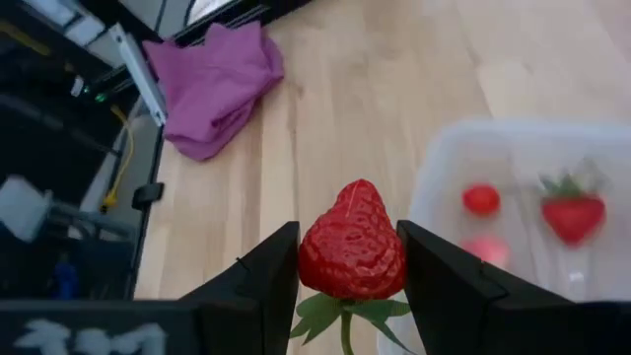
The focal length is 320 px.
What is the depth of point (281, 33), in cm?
44.9
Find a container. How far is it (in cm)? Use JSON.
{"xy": [496, 153], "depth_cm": 25.0}
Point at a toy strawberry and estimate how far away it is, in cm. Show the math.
Position in the image: (351, 254)
Endpoints: (298, 261), (404, 272)
Size in pixels = sqrt((404 - 298)^2 + (272 - 261)^2) = 107 px
Real size: about 2.9 cm
Distance from the camera = focal length * real size / size in pixels = 320 * 2.9 / 107 = 8.7 cm
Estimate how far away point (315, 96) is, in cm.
36.9
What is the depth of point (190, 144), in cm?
40.9
